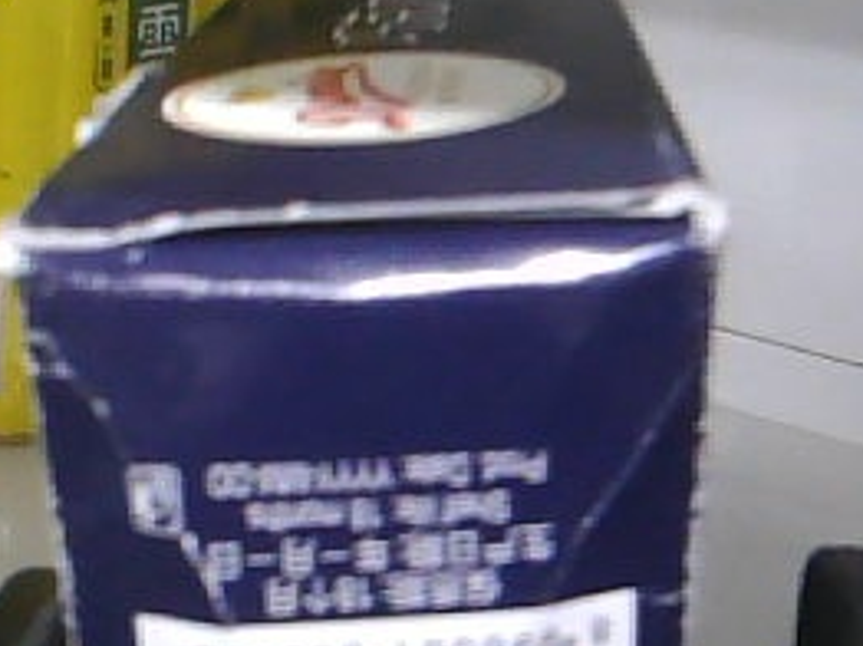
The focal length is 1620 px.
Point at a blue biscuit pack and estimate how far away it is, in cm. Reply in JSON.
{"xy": [363, 275], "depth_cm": 9.5}
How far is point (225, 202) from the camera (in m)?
0.099
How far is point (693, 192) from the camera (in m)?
0.099
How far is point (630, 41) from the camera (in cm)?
14.5
